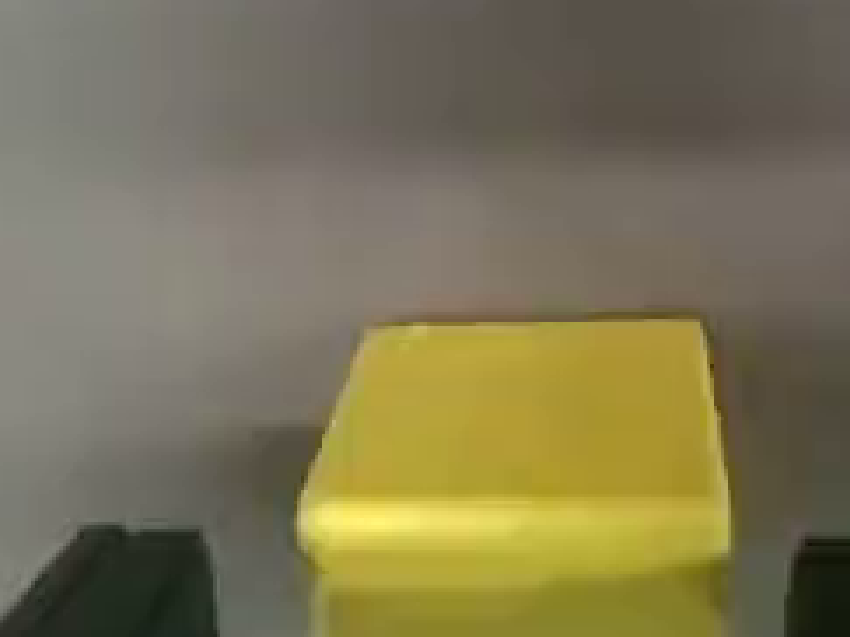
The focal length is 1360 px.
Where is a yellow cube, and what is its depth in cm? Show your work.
Pixel: (512, 509)
Opposite edges: (320, 585), (723, 580)
Size in pixels = sqrt((723 - 320)^2 + (585 - 580)^2) = 403 px
Real size ≈ 4.5 cm
Depth = focal length * real size / size in pixels = 1360 * 4.5 / 403 = 15.2 cm
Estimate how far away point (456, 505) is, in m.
0.150
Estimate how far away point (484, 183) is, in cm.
18.8
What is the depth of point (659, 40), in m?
0.182
